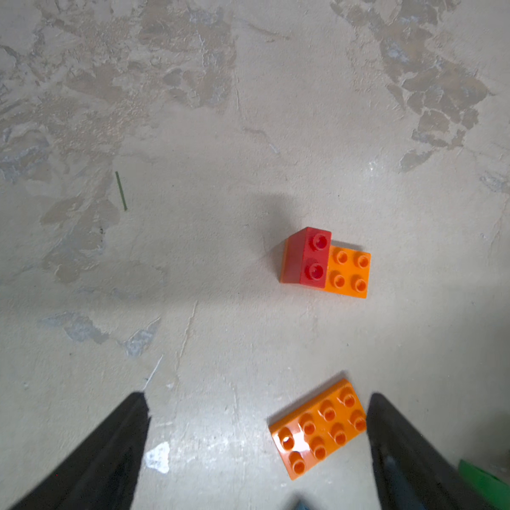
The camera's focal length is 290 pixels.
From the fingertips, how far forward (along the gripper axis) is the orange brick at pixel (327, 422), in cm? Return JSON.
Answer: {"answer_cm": 5.8}
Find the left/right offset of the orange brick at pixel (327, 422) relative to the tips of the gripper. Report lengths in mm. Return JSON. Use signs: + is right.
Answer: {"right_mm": 46}
